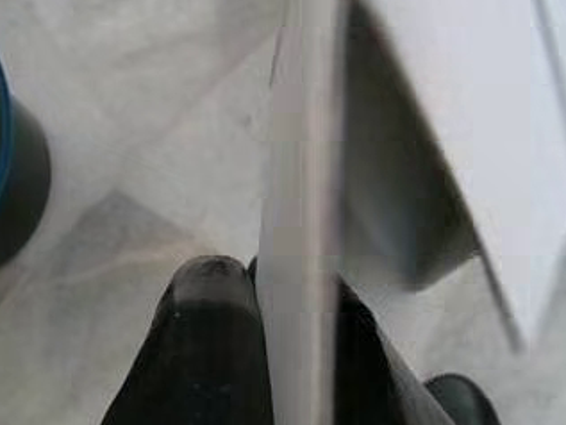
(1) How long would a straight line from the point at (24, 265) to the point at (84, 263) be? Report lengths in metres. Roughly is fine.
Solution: 0.07 metres
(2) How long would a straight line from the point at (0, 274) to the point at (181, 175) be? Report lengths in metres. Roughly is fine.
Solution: 0.23 metres
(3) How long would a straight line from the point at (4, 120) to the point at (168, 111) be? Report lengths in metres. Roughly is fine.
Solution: 0.20 metres
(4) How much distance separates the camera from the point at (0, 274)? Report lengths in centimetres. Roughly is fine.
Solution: 77 centimetres
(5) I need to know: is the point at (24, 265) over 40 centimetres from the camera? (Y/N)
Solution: Y
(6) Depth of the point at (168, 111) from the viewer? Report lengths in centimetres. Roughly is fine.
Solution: 77 centimetres
